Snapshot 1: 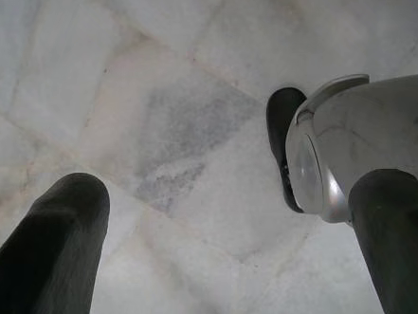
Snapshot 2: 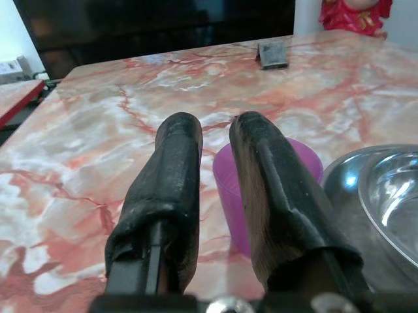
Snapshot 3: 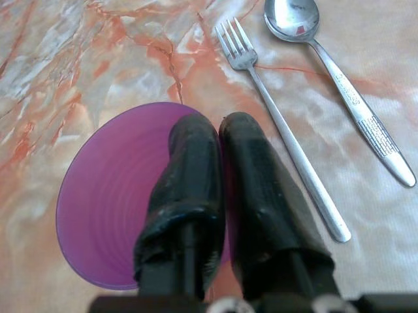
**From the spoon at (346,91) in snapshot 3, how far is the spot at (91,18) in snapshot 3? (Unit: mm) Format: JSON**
{"value_mm": 356}

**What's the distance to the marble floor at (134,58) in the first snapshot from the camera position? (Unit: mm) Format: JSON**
{"value_mm": 604}

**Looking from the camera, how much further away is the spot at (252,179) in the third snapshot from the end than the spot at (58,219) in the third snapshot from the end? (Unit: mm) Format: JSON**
{"value_mm": 532}

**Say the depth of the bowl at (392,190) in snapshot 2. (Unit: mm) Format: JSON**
{"value_mm": 227}

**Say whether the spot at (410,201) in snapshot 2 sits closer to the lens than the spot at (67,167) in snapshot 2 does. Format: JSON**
{"value": true}

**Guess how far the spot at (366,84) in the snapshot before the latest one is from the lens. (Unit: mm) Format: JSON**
{"value_mm": 473}

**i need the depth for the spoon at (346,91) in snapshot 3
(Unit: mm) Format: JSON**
{"value_mm": 171}

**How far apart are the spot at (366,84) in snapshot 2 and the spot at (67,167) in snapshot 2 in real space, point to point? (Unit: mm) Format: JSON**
{"value_mm": 513}

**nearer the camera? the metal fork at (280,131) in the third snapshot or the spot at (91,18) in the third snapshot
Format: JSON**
{"value": "metal fork at (280,131) in the third snapshot"}

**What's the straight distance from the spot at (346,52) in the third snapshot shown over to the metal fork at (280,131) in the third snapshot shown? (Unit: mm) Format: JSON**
{"value_mm": 77}

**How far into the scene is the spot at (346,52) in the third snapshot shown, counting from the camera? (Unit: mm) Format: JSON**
{"value_mm": 188}

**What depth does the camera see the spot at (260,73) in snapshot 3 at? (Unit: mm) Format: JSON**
{"value_mm": 208}

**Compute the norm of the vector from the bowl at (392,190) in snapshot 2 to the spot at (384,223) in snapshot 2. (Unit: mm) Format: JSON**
{"value_mm": 31}

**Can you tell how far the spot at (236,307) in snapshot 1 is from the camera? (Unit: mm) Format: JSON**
{"value_mm": 641}

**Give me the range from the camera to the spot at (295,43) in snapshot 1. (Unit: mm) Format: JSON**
{"value_mm": 568}

